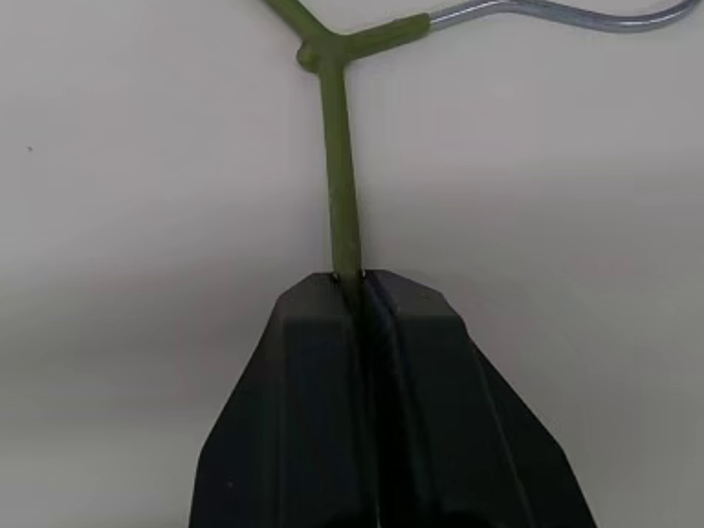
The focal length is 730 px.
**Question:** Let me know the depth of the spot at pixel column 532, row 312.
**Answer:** 10.8 centimeters

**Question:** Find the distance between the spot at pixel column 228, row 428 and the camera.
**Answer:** 6.8 centimeters

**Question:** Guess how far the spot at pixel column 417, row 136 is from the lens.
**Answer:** 10.7 centimeters

